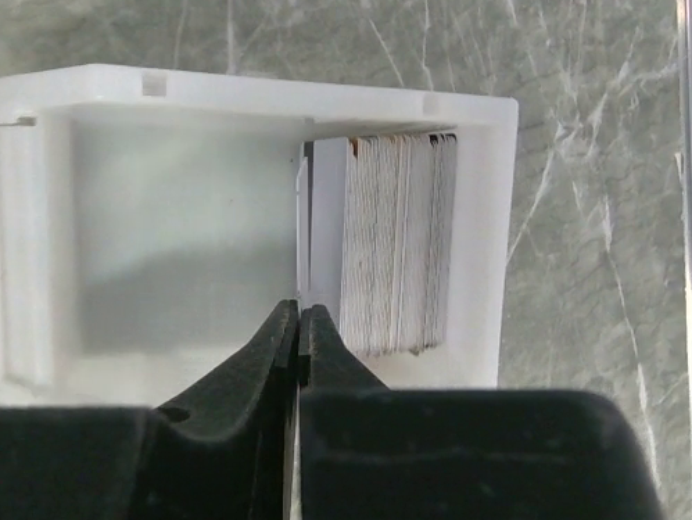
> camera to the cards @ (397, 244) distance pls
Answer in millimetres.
The cards @ (397, 244) sits about 214 millimetres away.
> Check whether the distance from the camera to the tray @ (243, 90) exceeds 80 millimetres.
Yep.
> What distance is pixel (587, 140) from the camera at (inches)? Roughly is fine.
12 inches.
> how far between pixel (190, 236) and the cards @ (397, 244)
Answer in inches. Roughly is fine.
Just about 4 inches.
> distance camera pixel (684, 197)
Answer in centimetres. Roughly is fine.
About 34 centimetres.
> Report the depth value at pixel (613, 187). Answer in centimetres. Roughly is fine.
It's about 32 centimetres away.
